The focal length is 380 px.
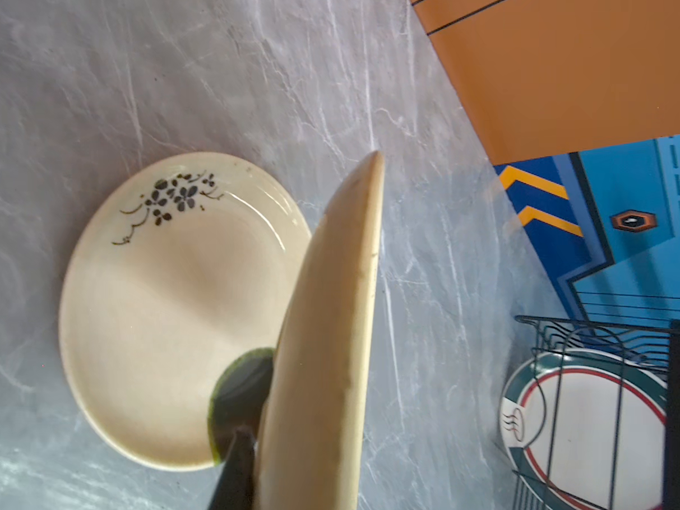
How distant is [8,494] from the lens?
13.8 cm

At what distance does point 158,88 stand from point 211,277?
9.9 cm

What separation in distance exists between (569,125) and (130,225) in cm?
48.0

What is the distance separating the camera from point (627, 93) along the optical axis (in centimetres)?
42.1

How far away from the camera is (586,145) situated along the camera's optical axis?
0.485 m

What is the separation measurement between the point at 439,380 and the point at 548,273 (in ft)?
1.354

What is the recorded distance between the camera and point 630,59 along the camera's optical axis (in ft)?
1.285

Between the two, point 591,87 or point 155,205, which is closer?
point 155,205

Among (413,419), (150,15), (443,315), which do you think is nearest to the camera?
(150,15)

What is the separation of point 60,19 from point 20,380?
0.150 meters

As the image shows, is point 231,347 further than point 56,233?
Yes

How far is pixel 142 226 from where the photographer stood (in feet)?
0.564

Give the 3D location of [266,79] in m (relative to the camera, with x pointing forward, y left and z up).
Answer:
(0.237, 0.049, 0.108)

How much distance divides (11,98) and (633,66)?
494mm

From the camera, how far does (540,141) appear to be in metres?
0.497

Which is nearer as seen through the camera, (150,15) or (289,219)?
(150,15)

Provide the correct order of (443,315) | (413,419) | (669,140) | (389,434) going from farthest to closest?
(669,140), (443,315), (413,419), (389,434)

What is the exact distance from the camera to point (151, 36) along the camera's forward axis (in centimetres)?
17.8

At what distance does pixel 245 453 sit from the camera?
81 millimetres

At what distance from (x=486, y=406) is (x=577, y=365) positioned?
125 millimetres

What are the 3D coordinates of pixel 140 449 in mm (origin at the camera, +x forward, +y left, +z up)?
(164, 92, -84)

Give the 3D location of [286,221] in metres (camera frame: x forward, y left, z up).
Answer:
(0.233, 0.035, 0.020)

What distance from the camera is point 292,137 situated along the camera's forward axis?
255 millimetres
